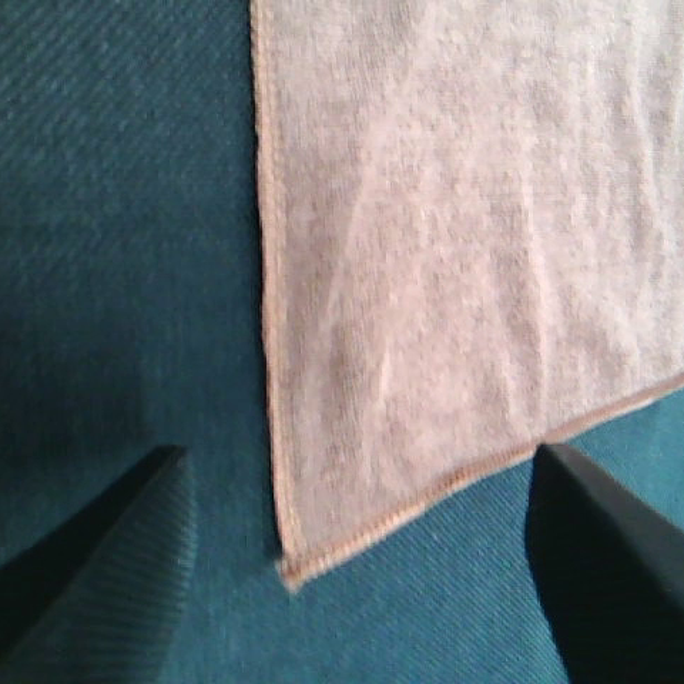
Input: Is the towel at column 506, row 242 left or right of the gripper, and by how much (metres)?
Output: right: 0.047
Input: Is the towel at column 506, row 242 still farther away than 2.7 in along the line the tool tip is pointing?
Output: yep
